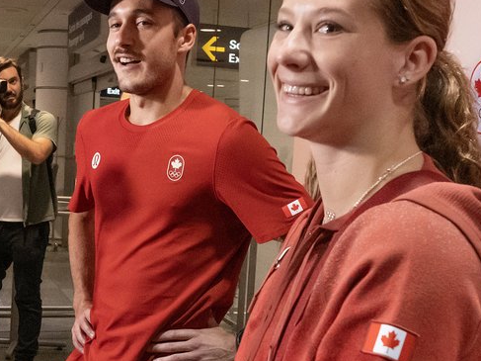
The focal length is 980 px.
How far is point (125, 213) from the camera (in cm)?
180.5
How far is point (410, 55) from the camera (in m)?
1.088
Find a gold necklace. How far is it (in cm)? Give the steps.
Pixel: (372, 187)
Endpoints: (324, 222), (422, 150)
Size in pixels = √((422 - 324)² + (222 - 150)²) = 122 px
Actual size ≈ 14.2 cm
Distance = focal length × actual size / size in pixels = 980 × 14.2 / 122 = 114.1 cm
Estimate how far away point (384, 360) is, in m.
0.904
